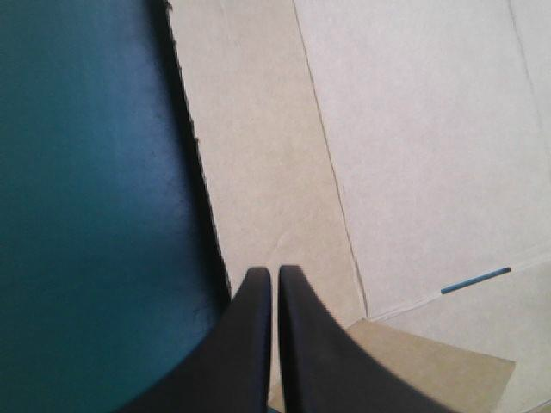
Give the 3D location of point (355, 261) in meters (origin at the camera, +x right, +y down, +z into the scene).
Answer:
(0.055, 0.050, 0.281)

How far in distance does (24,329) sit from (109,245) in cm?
5.9

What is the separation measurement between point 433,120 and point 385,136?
4.2cm

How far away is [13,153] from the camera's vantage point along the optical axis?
0.761 feet

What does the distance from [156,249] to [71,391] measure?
0.279ft

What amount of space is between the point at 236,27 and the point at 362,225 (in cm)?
15.3

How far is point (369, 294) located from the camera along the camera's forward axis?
11.11 inches

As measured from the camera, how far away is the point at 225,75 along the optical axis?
10.56 inches

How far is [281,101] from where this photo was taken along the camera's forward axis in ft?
0.909

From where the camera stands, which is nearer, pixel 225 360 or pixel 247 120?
pixel 225 360

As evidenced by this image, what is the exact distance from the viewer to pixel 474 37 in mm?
323

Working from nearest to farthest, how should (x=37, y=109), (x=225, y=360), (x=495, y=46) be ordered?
(x=225, y=360)
(x=37, y=109)
(x=495, y=46)

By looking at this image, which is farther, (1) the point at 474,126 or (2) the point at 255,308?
(1) the point at 474,126

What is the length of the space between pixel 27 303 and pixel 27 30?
150 millimetres

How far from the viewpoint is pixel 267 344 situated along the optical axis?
0.303 feet

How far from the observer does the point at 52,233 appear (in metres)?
0.234

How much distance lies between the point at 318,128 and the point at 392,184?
0.064 metres

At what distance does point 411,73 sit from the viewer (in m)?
0.305

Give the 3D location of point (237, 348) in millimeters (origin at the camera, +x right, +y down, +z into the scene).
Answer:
(-6, 29, 76)

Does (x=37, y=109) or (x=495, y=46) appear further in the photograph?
(x=495, y=46)

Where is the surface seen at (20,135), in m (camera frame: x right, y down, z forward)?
(-0.137, -0.027, 0.234)

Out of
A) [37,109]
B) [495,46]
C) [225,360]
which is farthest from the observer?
[495,46]

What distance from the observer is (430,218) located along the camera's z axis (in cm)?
30.0
